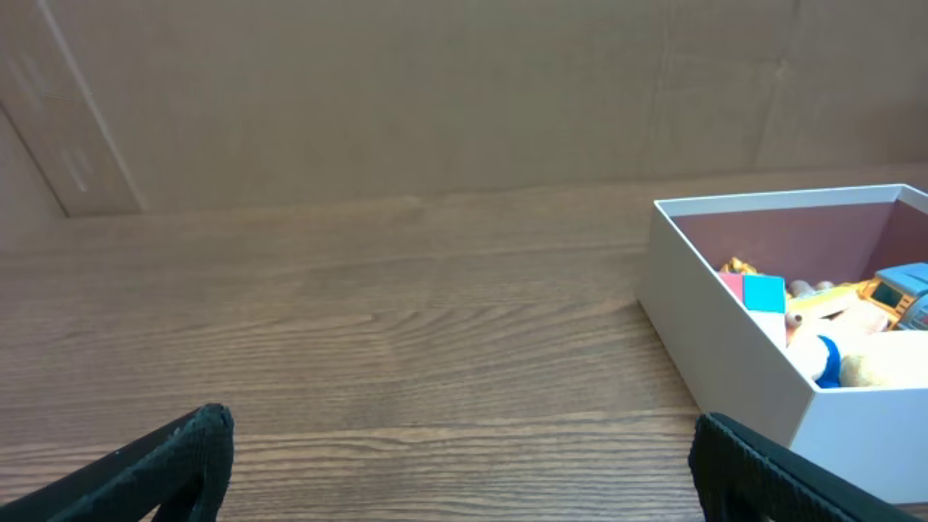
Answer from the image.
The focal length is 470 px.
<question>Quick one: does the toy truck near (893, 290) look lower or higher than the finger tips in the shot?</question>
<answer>higher</answer>
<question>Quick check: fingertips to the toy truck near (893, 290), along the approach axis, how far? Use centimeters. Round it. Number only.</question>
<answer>19</answer>
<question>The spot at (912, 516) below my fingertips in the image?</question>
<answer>yes</answer>
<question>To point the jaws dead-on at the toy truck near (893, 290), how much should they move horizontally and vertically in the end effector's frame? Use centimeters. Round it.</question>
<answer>right: 27, down: 7</answer>
